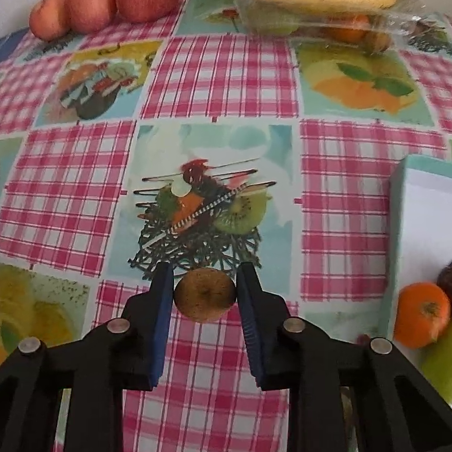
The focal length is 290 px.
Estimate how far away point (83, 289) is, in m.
0.172
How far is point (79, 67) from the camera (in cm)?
27.4
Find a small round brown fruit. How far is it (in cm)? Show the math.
Pixel: (204, 294)
Opposite edges: (204, 267), (204, 323)
Span in pixels = 323 - 267 = 56 px
Actual span: about 2.4 cm
Distance from the camera = focal length * actual span / span in pixels = 290 * 2.4 / 56 = 12.4 cm
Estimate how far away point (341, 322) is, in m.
0.138
